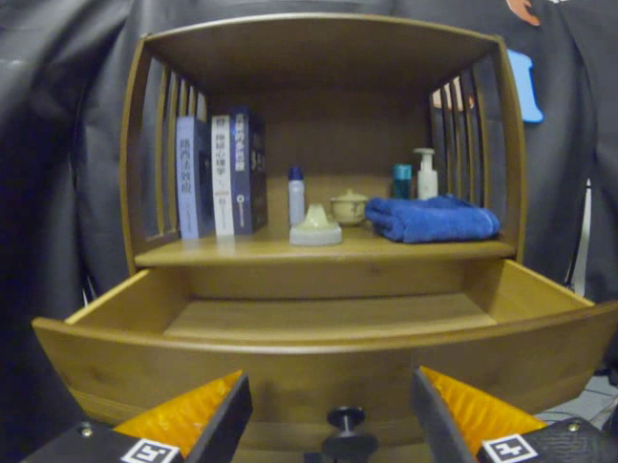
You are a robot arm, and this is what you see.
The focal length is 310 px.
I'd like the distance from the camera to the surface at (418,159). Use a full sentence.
The range from the camera to the surface at (418,159) is 0.642 meters.
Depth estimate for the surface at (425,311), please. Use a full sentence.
In this image, the depth of the surface at (425,311) is roughly 0.448 meters.
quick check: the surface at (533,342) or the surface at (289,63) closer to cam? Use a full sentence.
Of the two, the surface at (533,342) and the surface at (289,63), the one nearest the camera is the surface at (533,342).
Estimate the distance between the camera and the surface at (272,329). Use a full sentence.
The range from the camera to the surface at (272,329) is 0.413 meters.
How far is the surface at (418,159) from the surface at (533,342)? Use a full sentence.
Taking depth into account, the surface at (418,159) and the surface at (533,342) are 0.557 meters apart.
